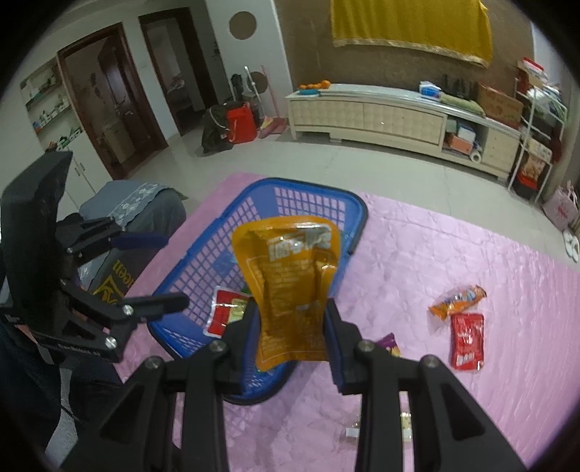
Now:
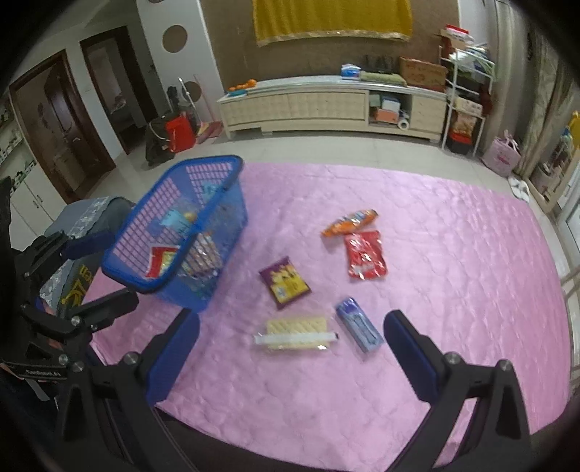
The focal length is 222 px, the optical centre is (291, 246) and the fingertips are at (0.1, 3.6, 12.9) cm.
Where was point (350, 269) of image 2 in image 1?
[453, 358]
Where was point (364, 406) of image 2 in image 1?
out of view
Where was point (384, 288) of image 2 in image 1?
[476, 381]
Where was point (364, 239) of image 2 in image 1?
[469, 322]
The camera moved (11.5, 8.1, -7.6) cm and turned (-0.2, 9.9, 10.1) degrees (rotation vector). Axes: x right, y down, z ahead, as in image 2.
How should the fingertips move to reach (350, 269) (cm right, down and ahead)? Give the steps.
Same point in image 1: (453, 358)
Lens distortion: too large to triangulate
Estimated depth ≈ 33.2 cm
Right of the camera ≈ 9.2 cm
Down from the camera ≈ 3.5 cm
Offset = (right, down, depth) - fingertips = (9.2, 3.5, 33.2) - (0.1, 3.6, 12.9) = (9.1, -0.1, 20.3) cm
Between the fingers? no
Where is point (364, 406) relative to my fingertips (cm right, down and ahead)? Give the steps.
Same point in image 1: out of view, so can't triangulate
Estimated depth ≈ 21.2 cm
Right of the camera ≈ 9.2 cm
Down from the camera ≈ 19.8 cm
Offset = (right, down, depth) - fingertips = (9.2, 19.8, 21.2) - (0.1, 3.6, 12.9) = (9.1, 16.2, 8.3) cm
Between the fingers? no
